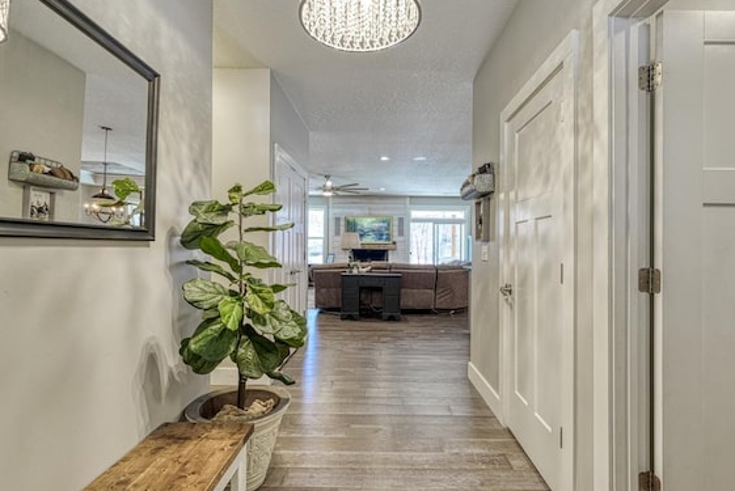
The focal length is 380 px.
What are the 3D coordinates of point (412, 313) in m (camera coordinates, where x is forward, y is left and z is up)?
(6.58, -0.79, -1.21)

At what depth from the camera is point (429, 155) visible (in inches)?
240

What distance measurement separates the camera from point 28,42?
3.33 ft

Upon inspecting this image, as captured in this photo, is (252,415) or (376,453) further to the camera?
(376,453)

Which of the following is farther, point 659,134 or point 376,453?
point 376,453

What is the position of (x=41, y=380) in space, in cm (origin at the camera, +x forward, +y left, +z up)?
(104, 89, -37)

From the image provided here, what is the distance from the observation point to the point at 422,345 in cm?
443

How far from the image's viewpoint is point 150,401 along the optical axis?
1544mm

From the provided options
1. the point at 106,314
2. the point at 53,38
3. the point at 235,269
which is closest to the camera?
the point at 53,38

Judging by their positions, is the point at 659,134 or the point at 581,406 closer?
the point at 659,134

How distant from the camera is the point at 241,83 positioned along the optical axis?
323cm

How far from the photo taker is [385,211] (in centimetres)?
1080

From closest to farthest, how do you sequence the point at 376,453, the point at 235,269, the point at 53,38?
the point at 53,38 → the point at 235,269 → the point at 376,453

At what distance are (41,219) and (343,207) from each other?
9.81 m

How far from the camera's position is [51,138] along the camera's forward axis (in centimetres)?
107

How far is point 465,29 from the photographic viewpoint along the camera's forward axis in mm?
2535

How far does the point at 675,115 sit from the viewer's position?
4.07 ft

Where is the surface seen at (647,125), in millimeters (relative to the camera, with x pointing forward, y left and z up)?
(1279, -966, 414)

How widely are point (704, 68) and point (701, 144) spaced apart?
252 millimetres

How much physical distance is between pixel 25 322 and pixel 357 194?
9.65 meters

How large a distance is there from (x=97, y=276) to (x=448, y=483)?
1760mm

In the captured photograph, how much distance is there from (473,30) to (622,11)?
145cm

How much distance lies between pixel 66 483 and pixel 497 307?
233 centimetres
